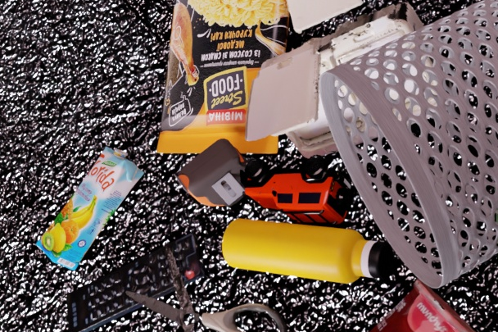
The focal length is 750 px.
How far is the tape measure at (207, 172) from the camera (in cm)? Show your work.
Endpoints: (188, 193), (241, 155)
Actual size ~ 5.9 cm
Size in pixels = sqrt((241 - 188)**2 + (193 - 155)**2) = 65 px
Depth = focal length * actual size / size in pixels = 750 * 5.9 / 65 = 68.1 cm
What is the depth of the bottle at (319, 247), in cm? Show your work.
Endpoints: (222, 239), (397, 263)
Actual size ~ 14.4 cm
Size in pixels = sqrt((397 - 222)**2 + (263 - 239)**2) = 177 px
Depth = focal length * actual size / size in pixels = 750 * 14.4 / 177 = 61.0 cm
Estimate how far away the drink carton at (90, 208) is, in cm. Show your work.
Endpoints: (125, 153), (49, 259)
Actual size ~ 13.2 cm
Size in pixels = sqrt((125 - 49)**2 + (259 - 153)**2) = 130 px
Depth = focal length * actual size / size in pixels = 750 * 13.2 / 130 = 76.2 cm
